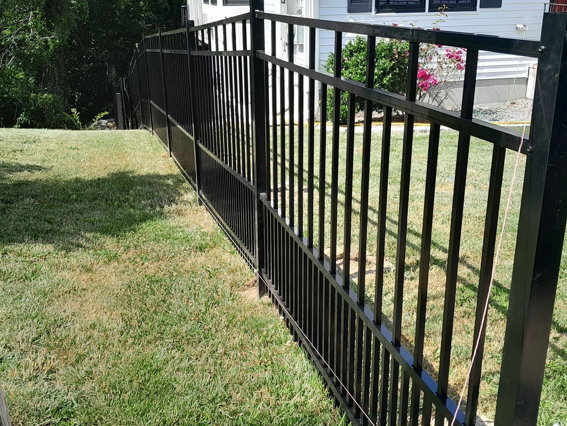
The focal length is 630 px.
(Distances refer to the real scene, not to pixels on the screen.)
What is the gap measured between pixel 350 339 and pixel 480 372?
108cm

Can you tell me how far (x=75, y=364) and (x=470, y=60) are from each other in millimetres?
2785

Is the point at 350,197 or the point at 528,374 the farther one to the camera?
the point at 350,197

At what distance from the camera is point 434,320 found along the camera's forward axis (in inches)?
157

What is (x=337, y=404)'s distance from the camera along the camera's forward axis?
3157 millimetres

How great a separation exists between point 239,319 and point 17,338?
1330mm

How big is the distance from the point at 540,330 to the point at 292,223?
2.27 meters

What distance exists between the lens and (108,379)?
3.38m

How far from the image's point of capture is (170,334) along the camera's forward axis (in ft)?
12.6

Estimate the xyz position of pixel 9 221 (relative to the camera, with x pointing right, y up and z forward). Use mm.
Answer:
(-2520, -77, 5866)

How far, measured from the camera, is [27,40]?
748 inches

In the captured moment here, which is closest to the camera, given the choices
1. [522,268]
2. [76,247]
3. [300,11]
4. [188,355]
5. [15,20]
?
[522,268]

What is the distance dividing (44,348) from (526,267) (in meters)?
3.02

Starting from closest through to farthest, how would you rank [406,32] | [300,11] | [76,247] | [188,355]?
[406,32] < [188,355] < [76,247] < [300,11]

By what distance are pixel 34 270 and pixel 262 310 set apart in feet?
6.12

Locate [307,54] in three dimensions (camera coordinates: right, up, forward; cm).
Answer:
(46, 307, 1223)

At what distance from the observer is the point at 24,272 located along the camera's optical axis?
475cm

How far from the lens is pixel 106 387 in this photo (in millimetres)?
3318

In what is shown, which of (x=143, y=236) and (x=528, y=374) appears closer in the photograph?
(x=528, y=374)

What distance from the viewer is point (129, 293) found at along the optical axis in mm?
4401

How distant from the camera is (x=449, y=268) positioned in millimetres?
1997

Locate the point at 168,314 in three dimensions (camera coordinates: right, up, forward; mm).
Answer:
(-741, -656, 4084)

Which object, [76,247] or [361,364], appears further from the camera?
[76,247]
